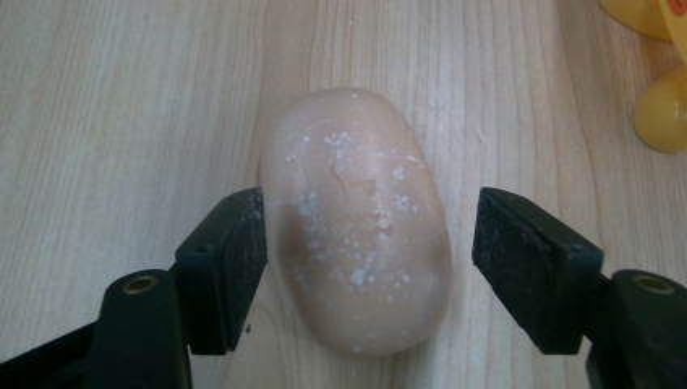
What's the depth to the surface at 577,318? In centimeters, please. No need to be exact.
7 cm.
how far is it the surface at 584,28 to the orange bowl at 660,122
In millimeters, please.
52 mm.
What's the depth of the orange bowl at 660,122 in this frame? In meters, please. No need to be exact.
0.13 m.
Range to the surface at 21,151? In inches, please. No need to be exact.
5 in.
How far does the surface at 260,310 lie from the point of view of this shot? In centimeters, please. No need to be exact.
13 cm.
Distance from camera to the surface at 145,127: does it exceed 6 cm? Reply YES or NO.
YES.
